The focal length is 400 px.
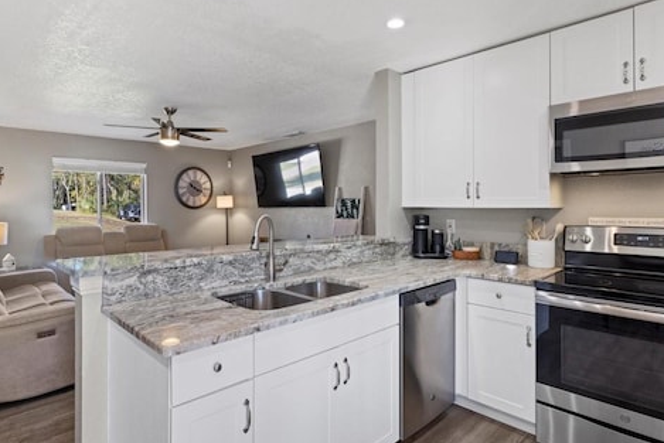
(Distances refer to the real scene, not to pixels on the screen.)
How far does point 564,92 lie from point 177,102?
133 inches

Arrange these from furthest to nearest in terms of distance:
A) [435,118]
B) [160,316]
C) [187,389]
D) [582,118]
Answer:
[435,118] > [582,118] > [160,316] > [187,389]

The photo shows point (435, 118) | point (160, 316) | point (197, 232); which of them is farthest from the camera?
point (197, 232)

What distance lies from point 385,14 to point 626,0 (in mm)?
1262

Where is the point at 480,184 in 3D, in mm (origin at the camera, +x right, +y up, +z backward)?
(1041, 269, -2981)

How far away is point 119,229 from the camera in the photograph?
6022mm

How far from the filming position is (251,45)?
8.84ft

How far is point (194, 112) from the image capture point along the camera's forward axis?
452 centimetres

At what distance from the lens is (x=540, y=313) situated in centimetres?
236

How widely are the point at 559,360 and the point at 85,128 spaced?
18.9ft

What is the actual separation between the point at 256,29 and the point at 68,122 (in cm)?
373

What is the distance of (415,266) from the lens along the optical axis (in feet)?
9.64

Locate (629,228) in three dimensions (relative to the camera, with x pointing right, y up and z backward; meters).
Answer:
(1.72, -0.03, -2.55)

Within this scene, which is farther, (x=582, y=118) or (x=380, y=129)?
(x=380, y=129)

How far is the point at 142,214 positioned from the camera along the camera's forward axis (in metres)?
6.47

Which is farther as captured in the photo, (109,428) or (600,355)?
(600,355)

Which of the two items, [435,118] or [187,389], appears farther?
[435,118]

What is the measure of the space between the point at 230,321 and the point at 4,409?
7.41 feet

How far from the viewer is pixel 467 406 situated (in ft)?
9.14

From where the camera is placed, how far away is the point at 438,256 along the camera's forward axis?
3.33 metres

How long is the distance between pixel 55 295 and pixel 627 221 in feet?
15.2

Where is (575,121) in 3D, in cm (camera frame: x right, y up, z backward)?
(143, 60, -253)

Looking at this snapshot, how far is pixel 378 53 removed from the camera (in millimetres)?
2901
